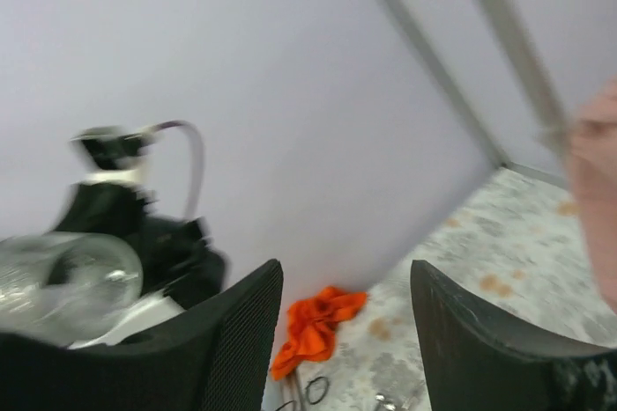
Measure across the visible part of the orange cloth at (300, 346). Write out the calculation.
Real size ≈ 26.0 cm
Endpoints: (279, 380), (338, 288)
Size in pixels = √((338 - 279)² + (380 - 288)²) = 109 px
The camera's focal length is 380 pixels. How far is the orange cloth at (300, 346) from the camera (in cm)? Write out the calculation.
Depth = focal length · real size / size in pixels = 380 · 26.0 / 109 = 90.6 cm
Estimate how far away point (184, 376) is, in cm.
6.2
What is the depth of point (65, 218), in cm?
36.2
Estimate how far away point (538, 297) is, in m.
0.633
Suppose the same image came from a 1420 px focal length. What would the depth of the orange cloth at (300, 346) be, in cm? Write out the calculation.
Depth = focal length · real size / size in pixels = 1420 · 26.0 / 109 = 338.7 cm
